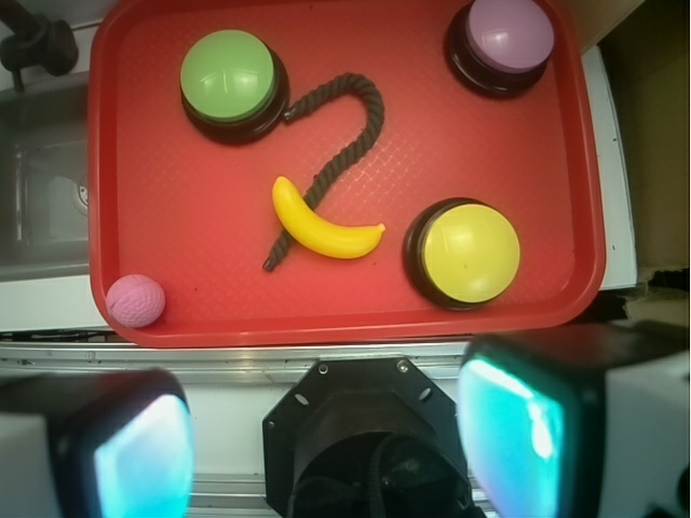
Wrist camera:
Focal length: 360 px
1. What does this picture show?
It shows a robot gripper's view looking down at a red tray with a few colourful buttons, a banana, a rope and a small ball on it.
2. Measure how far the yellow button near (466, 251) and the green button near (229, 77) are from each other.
Around 21.1 centimeters
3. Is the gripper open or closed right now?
The gripper is open, with a wide gap between its fingers.
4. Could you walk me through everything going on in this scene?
A red tray holds three dome-shaped buttons in green, purple and yellow, along with a yellow banana, a dark twisted rope and a pink textured ball. To the left of the tray is part of a grey sink with a dark tap. Along the bottom edge are two gripper fingers with glowing bluish pads and a black mounting plate between them.
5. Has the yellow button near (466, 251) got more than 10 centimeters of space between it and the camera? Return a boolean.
True
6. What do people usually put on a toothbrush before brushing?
Toothpaste
